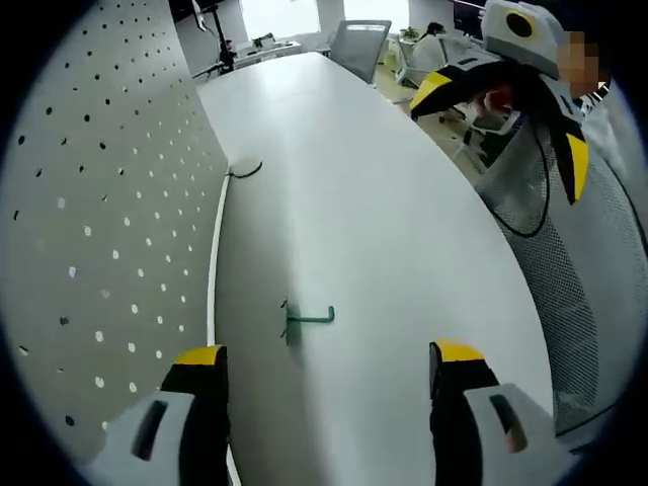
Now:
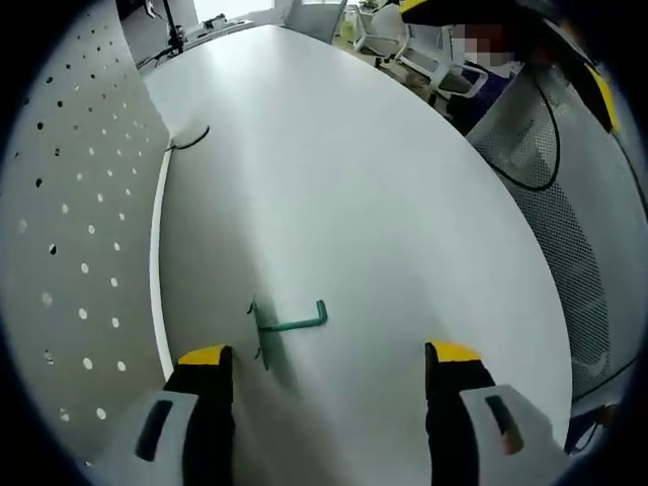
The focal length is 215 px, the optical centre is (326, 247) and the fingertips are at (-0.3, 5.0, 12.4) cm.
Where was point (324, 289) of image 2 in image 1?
[341, 295]
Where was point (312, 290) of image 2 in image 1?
[329, 297]
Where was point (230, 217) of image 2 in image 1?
[274, 236]
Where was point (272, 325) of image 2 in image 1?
[295, 316]
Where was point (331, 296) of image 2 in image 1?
[346, 302]
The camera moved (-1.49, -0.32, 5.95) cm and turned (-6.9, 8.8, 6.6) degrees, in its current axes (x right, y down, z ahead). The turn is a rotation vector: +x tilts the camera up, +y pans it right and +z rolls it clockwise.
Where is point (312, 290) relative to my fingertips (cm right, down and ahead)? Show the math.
Match in image 1: (329, 297)
Lens distortion: too large to triangulate
Estimated depth ≈ 13.4 cm
Right of the camera = (x − centre x) × depth ÷ focal length = (312 − 326) × 13.4 ÷ 215 = -0.9 cm
Down from the camera = (y − centre y) × depth ÷ focal length = (290 − 247) × 13.4 ÷ 215 = 2.7 cm
Offset = (right, down, depth) − fingertips = (-0.9, 2.7, 13.4) − (-0.3, 5.0, 12.4) = (-0.6, -2.3, 1.0) cm
Would closing now pinch that exact spot? no
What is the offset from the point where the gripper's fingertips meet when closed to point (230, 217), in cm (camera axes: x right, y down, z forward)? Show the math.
Match in image 1: (274, 236)
Lens distortion: small
Without the rotation = (274, 236) rotated by (6.9, -8.8, -6.6) degrees = (234, 217)
Parallax in x = 234 − 230 = 4 px, too small to triangulate
Estimated depth ≈ 15.6 cm
Right of the camera ≈ -7.6 cm
Down from the camera ≈ -2.4 cm
Offset = (right, down, depth) − fingertips = (-7.6, -2.4, 15.6) − (-0.3, 5.0, 12.4) = (-7.3, -7.4, 3.2) cm
Would closing now pinch that exact spot? no
